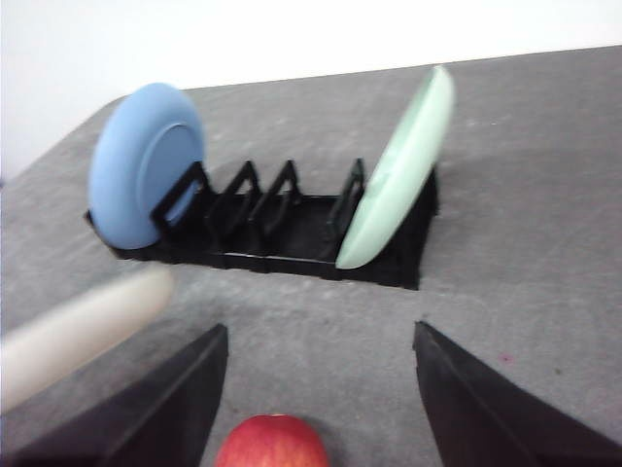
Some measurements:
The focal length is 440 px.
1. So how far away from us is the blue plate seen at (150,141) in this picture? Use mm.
468
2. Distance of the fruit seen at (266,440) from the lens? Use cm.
28.8
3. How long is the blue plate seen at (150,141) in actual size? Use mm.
186
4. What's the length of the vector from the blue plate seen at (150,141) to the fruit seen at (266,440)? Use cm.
32.8
